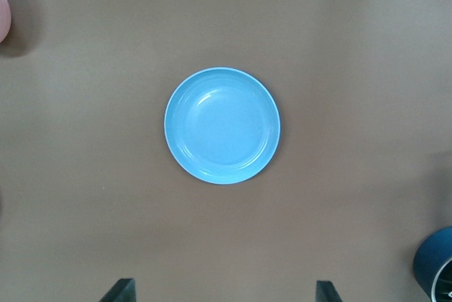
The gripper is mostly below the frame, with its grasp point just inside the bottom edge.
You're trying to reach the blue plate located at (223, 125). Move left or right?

Left

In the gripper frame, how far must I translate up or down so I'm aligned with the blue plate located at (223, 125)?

Up by 10.5 centimetres

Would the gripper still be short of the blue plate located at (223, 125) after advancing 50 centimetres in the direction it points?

Nope

